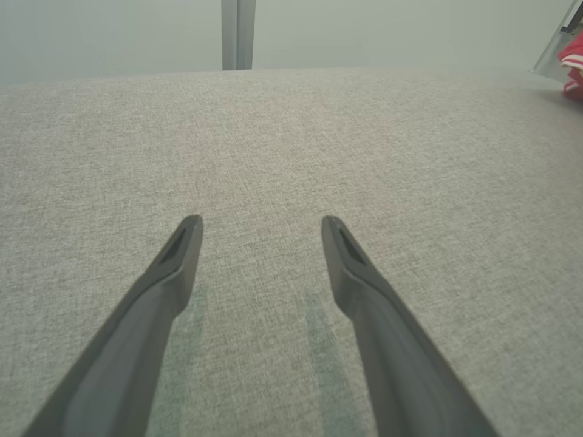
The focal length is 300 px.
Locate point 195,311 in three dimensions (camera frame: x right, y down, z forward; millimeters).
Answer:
(-36, 36, 111)

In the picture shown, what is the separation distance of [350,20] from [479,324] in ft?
2.313

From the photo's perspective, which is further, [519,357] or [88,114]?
[88,114]

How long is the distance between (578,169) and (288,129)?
0.729 ft

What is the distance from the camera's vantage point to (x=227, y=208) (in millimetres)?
148

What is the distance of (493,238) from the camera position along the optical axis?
0.167m

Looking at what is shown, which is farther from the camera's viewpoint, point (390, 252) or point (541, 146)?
point (541, 146)

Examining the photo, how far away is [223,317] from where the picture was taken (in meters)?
0.112

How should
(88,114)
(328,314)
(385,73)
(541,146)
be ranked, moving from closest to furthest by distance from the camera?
(328,314) → (88,114) → (541,146) → (385,73)

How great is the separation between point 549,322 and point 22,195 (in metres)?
0.250

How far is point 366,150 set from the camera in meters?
0.204

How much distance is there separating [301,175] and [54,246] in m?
0.128

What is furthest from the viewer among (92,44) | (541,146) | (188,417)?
(92,44)

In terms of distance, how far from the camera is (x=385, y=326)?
74mm

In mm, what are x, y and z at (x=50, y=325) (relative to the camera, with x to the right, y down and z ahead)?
(-86, 39, 96)

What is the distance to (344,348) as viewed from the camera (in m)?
0.114

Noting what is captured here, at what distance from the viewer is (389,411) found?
0.065 m

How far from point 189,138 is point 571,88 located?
0.420m

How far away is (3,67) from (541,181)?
2.344ft

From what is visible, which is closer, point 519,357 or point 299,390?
point 299,390

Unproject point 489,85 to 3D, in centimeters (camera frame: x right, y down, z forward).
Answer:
(22.0, -14.9, 35.0)

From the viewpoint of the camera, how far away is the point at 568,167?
241mm

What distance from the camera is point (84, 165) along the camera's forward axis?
152 mm
